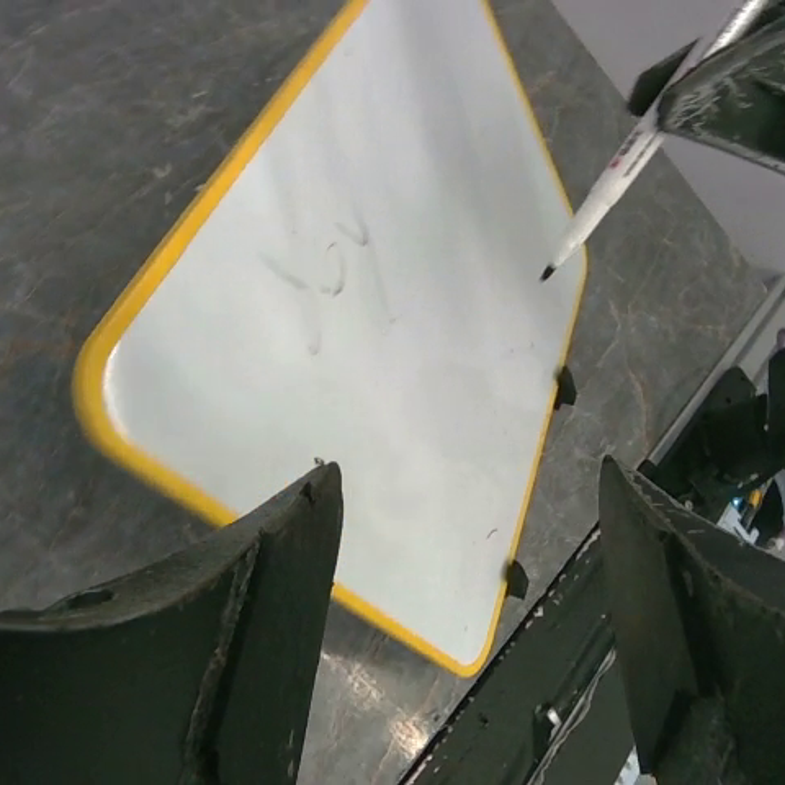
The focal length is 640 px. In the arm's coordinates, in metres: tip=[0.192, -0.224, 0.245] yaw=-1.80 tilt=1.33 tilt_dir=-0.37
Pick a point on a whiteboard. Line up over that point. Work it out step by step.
Whiteboard: at (342, 306)
Spot straight below the gripper: (244, 593)
Error right in the picture ≈ -0.006 m (as if seen from straight overhead; perspective puts the point's pixel right of the landing spot)
Error up in the picture ≈ 0.096 m
Picture right, in the arm's axes = (cos(yaw), sin(yaw)) = (cos(-1.80), sin(-1.80)) = (-0.227, -0.974)
Picture up, in the arm's axes = (-sin(yaw), cos(yaw)) = (0.974, -0.227)
Move = error right * picture right + error up * picture up = -0.006 * (-0.227, -0.974) + 0.096 * (0.974, -0.227) = (0.095, -0.016) m
Goal = tip + move = (0.192, -0.224) + (0.095, -0.016) = (0.287, -0.240) m
Distance to move = sqrt(0.095^2 + (-0.016)^2) = 0.096 m
Lined up before the move (within 0.02 m)? 0.096 >= 0.02, so no
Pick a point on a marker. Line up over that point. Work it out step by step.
Marker: at (643, 139)
Spot straight below the gripper: (244, 593)
Error right in the picture ≈ 0.058 m
Error up in the picture ≈ 0.121 m
Picture right, in the arm's axes = (cos(yaw), sin(yaw)) = (cos(-1.80), sin(-1.80)) = (-0.227, -0.974)
Picture up, in the arm's axes = (-sin(yaw), cos(yaw)) = (0.974, -0.227)
Move = error right * picture right + error up * picture up = 0.058 * (-0.227, -0.974) + 0.121 * (0.974, -0.227) = (0.105, -0.084) m
Goal = tip + move = (0.192, -0.224) + (0.105, -0.084) = (0.297, -0.308) m
Distance to move = sqrt(0.105^2 + (-0.084)^2) = 0.134 m
Lined up before the move (within 0.02 m)? 0.134 >= 0.02, so no
